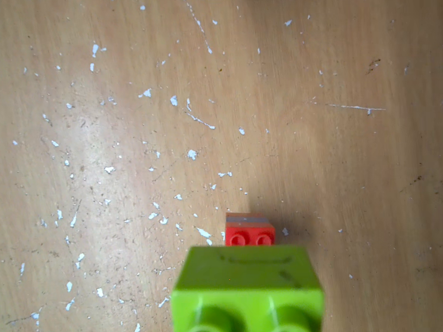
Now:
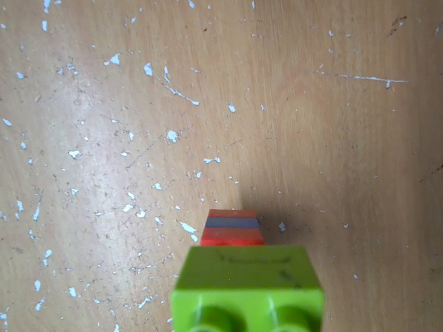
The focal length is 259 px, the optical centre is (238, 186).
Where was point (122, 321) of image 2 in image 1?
[143, 319]
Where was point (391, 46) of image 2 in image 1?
[369, 82]
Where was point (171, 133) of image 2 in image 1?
[191, 152]
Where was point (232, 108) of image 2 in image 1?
[242, 131]
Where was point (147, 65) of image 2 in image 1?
[173, 97]
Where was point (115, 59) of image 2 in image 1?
[147, 93]
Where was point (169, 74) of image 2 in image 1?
[191, 104]
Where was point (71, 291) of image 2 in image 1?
[99, 291]
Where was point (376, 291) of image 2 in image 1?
[369, 289]
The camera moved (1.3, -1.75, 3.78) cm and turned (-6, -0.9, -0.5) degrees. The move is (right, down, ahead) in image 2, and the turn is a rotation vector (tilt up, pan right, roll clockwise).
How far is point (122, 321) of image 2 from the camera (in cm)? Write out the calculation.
Match in image 1: (143, 319)
Lens distortion: small, but non-square pixels can throw off triangulation
Depth by eye ≈ 23.3 cm
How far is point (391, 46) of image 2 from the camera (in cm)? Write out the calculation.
Match in image 1: (369, 82)
Lens distortion: small, but non-square pixels can throw off triangulation
Depth by eye ≈ 21.0 cm
